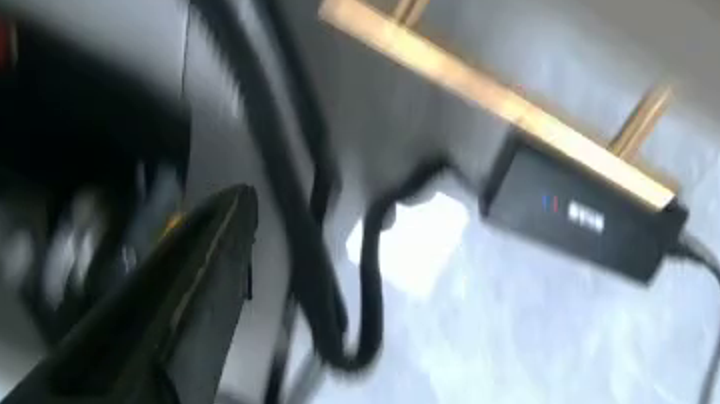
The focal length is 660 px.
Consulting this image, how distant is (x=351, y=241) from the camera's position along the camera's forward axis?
2.708 ft

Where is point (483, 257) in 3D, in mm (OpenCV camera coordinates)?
(157, 69, 816)

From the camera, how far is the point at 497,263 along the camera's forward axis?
0.816 metres

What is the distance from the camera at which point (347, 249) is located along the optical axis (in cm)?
83.0

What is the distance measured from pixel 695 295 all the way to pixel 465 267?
0.995 ft

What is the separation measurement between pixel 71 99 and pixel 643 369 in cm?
75.1

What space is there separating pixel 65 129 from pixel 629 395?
0.764m

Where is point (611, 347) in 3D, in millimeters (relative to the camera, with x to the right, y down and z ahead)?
(340, 196, 846)

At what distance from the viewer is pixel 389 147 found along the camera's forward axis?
30.32 inches

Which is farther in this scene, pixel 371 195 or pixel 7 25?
pixel 371 195

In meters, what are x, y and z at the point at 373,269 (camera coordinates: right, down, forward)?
(0.019, 0.084, 0.839)

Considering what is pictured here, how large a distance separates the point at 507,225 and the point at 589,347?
0.747 feet

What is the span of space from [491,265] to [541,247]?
6.7 cm

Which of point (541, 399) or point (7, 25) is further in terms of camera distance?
point (541, 399)

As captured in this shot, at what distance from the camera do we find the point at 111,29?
0.471m

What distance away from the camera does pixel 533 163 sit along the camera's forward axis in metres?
0.730

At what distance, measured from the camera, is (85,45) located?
48.1 cm

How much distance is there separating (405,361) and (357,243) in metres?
0.195

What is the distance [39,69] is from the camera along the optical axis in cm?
49.6

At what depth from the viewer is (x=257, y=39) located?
0.441 metres
